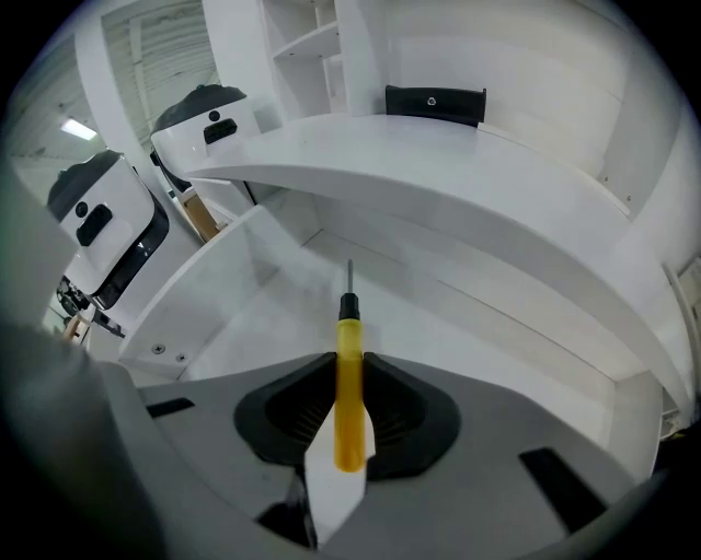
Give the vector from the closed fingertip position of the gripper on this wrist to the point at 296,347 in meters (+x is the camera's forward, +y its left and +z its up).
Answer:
(0.043, 0.047, -0.015)

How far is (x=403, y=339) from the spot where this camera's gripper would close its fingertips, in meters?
0.068

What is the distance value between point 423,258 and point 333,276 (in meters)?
0.103

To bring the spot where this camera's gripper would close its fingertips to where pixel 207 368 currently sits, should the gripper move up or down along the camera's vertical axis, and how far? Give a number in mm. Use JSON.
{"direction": "down", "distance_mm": 51}

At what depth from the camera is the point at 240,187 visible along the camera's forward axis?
147mm

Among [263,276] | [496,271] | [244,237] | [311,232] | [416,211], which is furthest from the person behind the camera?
[311,232]

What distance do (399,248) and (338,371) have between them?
137 millimetres

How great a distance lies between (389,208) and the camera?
0.068 m

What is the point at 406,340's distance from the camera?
14.5 centimetres

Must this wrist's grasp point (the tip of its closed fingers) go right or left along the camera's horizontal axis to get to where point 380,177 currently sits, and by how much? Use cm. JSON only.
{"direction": "right", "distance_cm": 1.9}

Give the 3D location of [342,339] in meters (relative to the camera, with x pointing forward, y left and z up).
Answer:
(0.115, 0.007, -0.045)

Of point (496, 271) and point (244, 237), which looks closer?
point (496, 271)

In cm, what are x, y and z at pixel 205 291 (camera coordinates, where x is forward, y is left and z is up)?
(13.6, 15.0, -1.4)

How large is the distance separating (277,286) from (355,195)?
0.524 feet

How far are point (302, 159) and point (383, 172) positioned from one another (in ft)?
0.195

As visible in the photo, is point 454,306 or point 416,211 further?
point 454,306

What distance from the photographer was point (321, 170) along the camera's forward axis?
7.6cm

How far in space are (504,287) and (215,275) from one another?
28.2cm

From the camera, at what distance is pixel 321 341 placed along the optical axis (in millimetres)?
151

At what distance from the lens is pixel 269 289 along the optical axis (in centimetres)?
19.2

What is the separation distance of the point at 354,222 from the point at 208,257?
0.528 ft

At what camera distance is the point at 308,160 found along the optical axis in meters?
0.086

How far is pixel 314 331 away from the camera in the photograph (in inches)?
6.21

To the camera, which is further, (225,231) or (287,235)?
(287,235)

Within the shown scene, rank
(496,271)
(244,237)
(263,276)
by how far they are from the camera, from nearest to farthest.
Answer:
(496,271) → (244,237) → (263,276)

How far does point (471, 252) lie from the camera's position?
0.126 meters

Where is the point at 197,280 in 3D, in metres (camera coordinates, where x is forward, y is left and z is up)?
(0.126, 0.149, -0.003)
